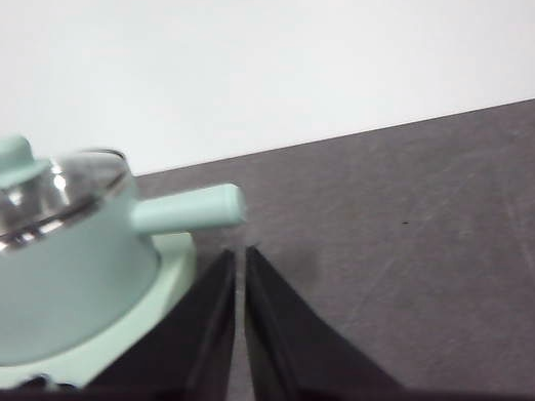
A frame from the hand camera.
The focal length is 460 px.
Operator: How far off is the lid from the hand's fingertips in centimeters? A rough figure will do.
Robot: Approximately 25 centimeters.
